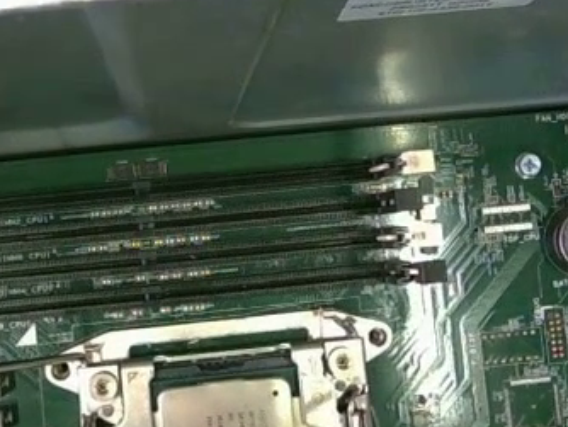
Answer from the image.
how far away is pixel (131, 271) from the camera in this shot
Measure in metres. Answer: 0.195 metres.
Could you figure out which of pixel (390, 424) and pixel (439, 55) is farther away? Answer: Pixel (390, 424).
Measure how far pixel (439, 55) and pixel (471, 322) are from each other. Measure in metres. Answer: 0.101 metres.
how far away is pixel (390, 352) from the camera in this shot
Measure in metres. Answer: 0.207 metres.
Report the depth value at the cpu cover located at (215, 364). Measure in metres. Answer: 0.195 metres.
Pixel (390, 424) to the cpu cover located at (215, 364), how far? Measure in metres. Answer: 0.056 metres.
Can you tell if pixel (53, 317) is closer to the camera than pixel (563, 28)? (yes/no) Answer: No.
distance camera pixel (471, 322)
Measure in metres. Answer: 0.211 metres.
